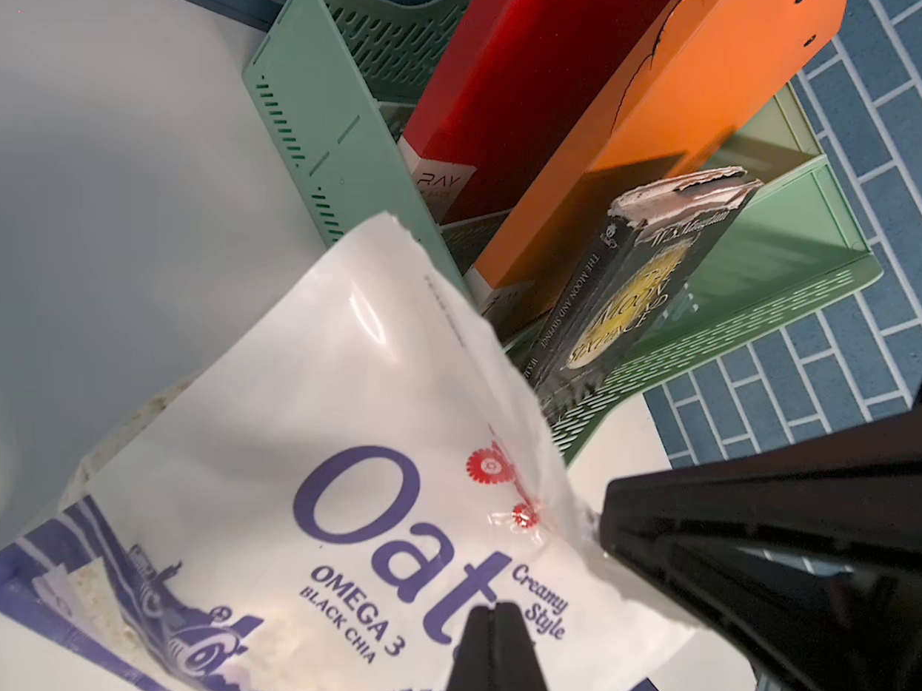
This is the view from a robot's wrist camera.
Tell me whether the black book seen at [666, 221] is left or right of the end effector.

Right

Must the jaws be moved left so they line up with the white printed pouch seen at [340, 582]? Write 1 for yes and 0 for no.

1

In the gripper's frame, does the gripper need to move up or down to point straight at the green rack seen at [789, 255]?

Down

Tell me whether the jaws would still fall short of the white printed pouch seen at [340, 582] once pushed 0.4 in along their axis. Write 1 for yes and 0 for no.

1

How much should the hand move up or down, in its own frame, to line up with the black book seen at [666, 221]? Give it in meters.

Up by 0.022 m

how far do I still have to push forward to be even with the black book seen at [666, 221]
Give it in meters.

0.176 m

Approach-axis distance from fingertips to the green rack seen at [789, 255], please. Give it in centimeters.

34.1 cm

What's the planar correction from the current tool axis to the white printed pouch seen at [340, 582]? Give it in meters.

Left by 0.039 m / down by 0.022 m

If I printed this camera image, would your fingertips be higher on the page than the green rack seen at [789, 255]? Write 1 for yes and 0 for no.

0

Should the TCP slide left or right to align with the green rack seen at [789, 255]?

Right

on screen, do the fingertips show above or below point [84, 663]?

Above

